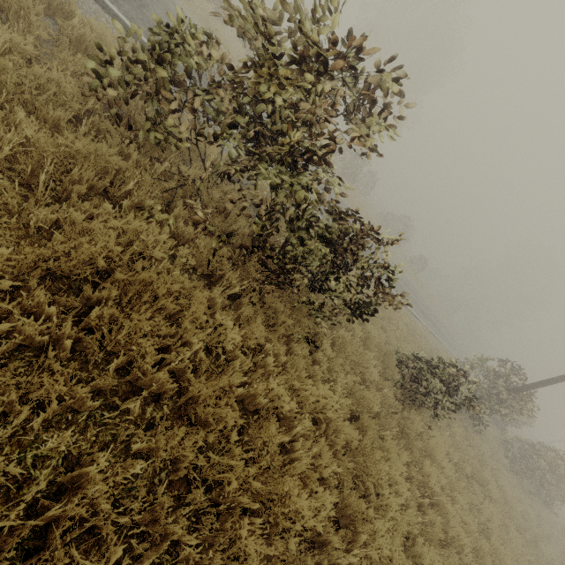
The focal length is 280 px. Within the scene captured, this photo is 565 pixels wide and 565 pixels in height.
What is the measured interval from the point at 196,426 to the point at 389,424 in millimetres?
4881

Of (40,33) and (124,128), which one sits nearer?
(40,33)

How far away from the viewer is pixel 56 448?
2.11 meters

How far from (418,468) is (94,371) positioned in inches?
286

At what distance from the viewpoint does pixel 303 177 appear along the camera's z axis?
11.6ft

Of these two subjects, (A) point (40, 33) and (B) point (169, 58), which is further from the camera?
(A) point (40, 33)

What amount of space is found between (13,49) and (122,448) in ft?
15.5

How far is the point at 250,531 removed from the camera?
9.00 feet

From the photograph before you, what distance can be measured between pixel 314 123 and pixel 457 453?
33.6 ft

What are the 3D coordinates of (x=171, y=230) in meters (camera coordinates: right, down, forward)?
(-1.68, -0.78, 4.29)

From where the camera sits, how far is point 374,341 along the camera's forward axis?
25.1 ft

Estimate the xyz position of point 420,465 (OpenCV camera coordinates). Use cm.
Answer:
(312, 413, 638)

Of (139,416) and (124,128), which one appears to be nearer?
(139,416)

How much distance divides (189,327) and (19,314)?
4.82 ft

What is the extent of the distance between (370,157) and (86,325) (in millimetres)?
4411

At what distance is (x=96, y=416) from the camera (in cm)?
246

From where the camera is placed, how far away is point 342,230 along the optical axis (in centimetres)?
448

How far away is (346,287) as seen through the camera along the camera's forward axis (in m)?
4.64

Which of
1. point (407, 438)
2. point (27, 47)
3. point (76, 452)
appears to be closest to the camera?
point (76, 452)

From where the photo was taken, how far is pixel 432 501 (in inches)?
238

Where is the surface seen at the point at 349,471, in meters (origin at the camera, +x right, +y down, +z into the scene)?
(1.07, 3.05, 4.54)

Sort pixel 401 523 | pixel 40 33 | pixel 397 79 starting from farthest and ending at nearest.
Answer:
pixel 401 523 > pixel 40 33 > pixel 397 79
